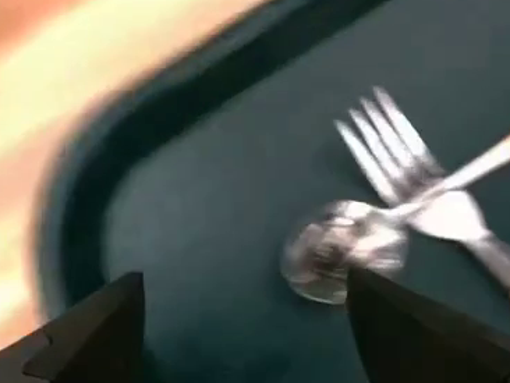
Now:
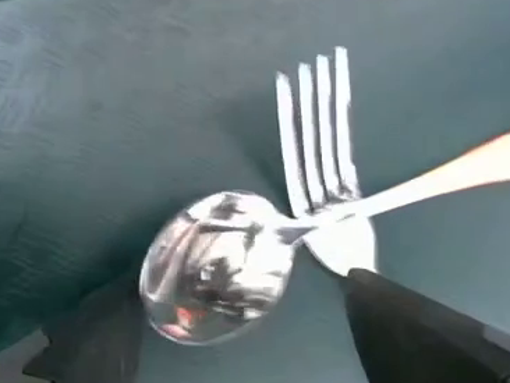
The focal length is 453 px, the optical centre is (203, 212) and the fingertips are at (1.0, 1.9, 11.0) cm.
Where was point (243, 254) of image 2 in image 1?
[354, 240]
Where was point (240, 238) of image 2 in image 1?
[349, 231]
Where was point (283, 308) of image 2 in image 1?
[409, 275]
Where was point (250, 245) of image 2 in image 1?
[358, 234]
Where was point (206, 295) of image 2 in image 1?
[326, 266]
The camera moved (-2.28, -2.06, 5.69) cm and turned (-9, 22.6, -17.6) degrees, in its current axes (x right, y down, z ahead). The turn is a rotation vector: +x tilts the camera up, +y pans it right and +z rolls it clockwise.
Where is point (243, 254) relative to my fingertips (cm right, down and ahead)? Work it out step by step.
Same point in image 1: (354, 240)
Lens distortion: small
Without the rotation = (354, 240) rotated by (9, -22.6, 17.6) degrees = (168, 185)
Parallax in x = 168 - 243 = -75 px
Pixels from centre = 168 - 203 = -35 px
Depth = (focal length × move right - pixels from centre × move ahead) / parallax = (453 × (-2.28) - (-35) × 5.69) / (-75) = (-1032.84 - (-199.15)) / (-75) = -833.69 / (-75) = 11.1 cm
Right of the camera = (x - centre x) × depth / focal length = (243 - 203) × 11.1 / 453 = 1.0 cm
Down from the camera = (y - centre y) × depth / focal length = (254 - 212) × 11.1 / 453 = 1.0 cm
From the fingertips = (right, down, depth) - fingertips = (1.0, 1.0, 11.1) - (1.0, 1.9, 11.0) = (0.0, -0.9, 0.1) cm
If I closed now, would that point be between the fingertips? yes
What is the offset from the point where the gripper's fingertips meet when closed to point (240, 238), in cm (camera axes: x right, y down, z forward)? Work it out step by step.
Same point in image 1: (349, 231)
Lens distortion: small
Without the rotation = (349, 231) rotated by (9, -22.6, 17.6) degrees = (167, 175)
Parallax in x = 167 - 240 = -73 px
Pixels from centre = 167 - 203 = -36 px
Depth = (focal length × move right - pixels from centre × move ahead) / parallax = (453 × (-2.28) - (-36) × 5.69) / (-73) = (-1032.84 - (-204.84)) / (-73) = -828 / (-73) = 11.3 cm
Right of the camera = (x - centre x) × depth / focal length = (240 - 203) × 11.3 / 453 = 0.9 cm
Down from the camera = (y - centre y) × depth / focal length = (238 - 212) × 11.3 / 453 = 0.6 cm
From the fingertips = (right, down, depth) - fingertips = (0.9, 0.6, 11.3) - (1.0, 1.9, 11.0) = (-0.1, -1.3, 0.3) cm
If I closed now, would that point be between the fingertips? maybe
